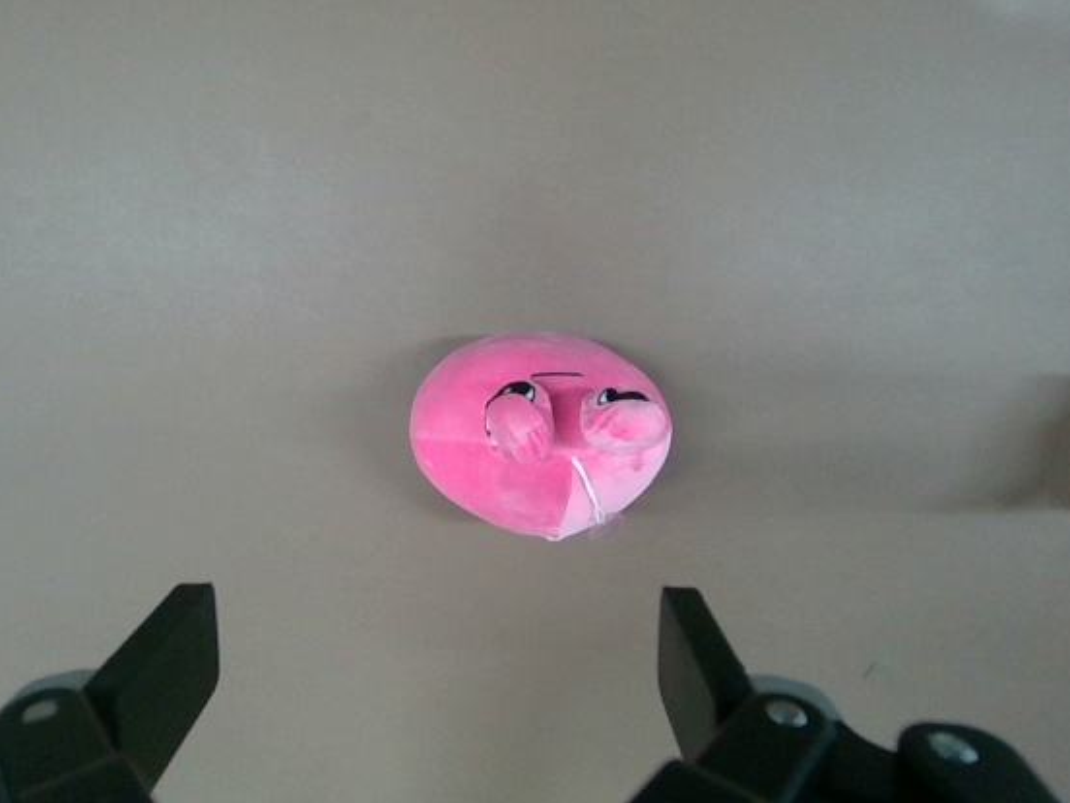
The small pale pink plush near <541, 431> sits 0.445m from the camera.
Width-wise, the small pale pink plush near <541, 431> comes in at 0.168m.
